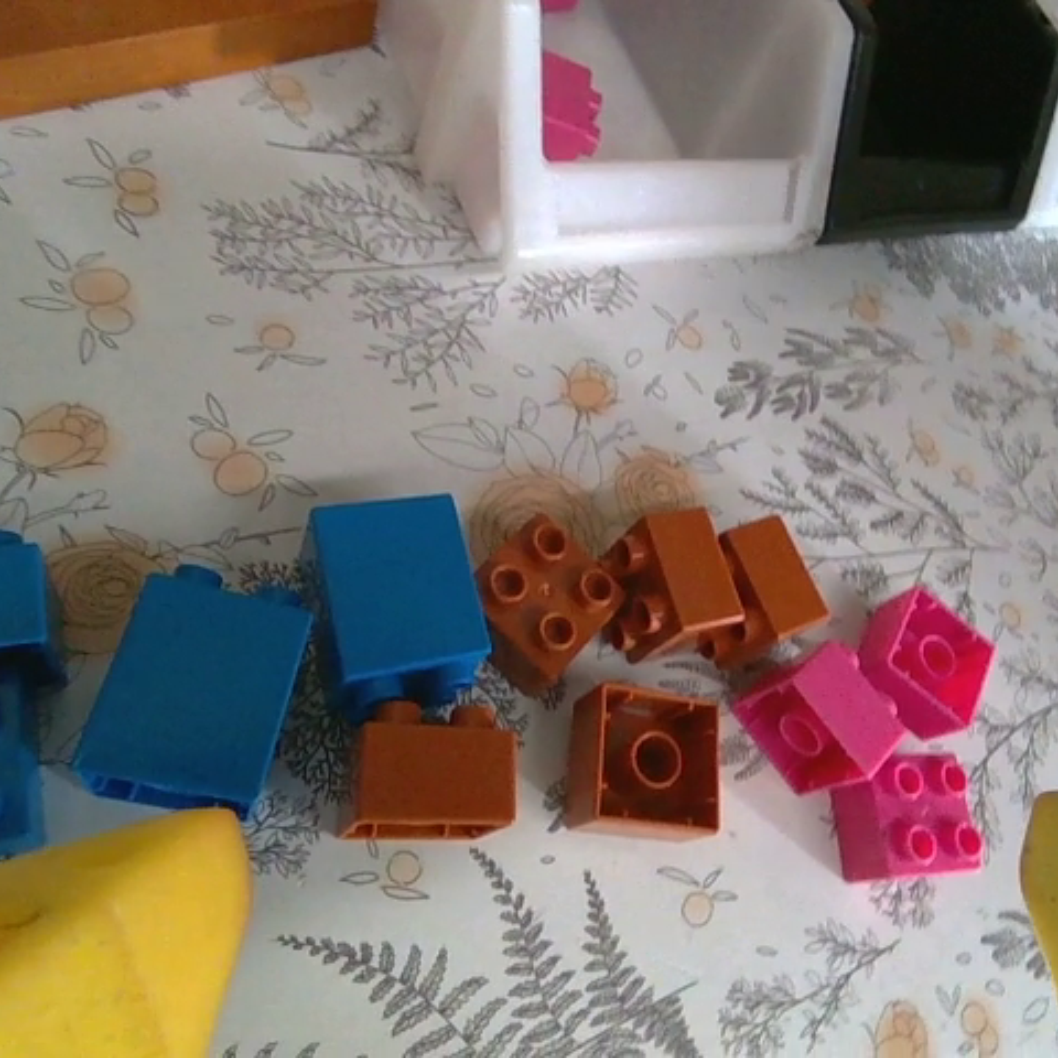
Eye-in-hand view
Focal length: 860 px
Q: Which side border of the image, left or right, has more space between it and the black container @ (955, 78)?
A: left
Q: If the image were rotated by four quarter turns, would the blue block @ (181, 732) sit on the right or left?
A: left
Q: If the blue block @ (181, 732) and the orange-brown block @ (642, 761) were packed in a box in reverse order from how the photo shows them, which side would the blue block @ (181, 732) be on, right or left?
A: right
